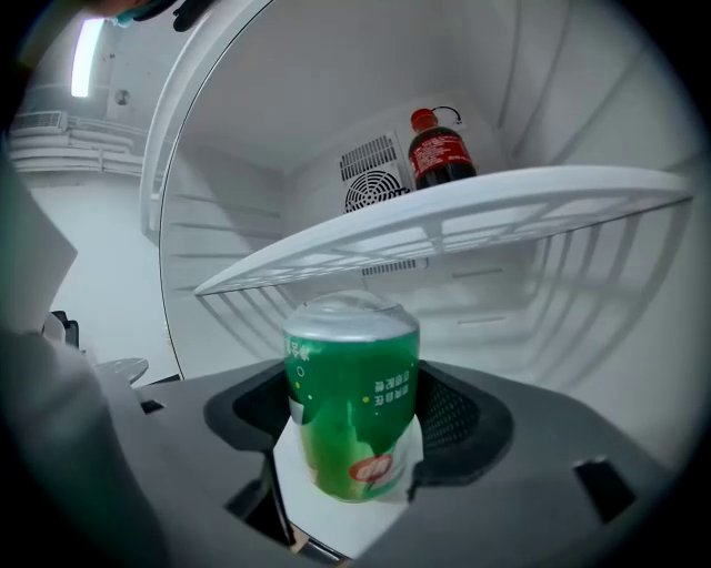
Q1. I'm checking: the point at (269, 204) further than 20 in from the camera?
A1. no

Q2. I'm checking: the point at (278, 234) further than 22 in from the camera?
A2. no

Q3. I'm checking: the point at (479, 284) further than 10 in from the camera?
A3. no

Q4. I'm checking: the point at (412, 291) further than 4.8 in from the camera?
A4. yes

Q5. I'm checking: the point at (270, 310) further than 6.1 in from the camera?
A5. yes

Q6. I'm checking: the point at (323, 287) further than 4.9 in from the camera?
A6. yes

